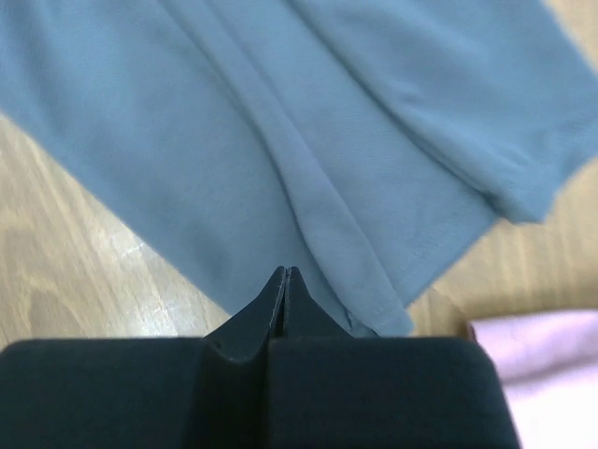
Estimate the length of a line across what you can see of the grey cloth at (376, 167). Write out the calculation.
Physical span ≈ 27.5 cm
Edge pixels: (66, 167), (577, 167)
Span in pixels = 577 - 66 = 511 px
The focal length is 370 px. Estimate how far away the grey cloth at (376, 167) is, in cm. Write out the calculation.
Distance = focal length · physical span / span in pixels = 370 · 27.5 / 511 = 19.9 cm
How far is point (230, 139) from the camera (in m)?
0.182
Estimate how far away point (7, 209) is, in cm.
17.4
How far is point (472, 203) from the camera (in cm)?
20.6
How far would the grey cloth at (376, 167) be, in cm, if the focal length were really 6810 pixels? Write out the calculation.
Distance = focal length · physical span / span in pixels = 6810 · 27.5 / 511 = 366.5 cm
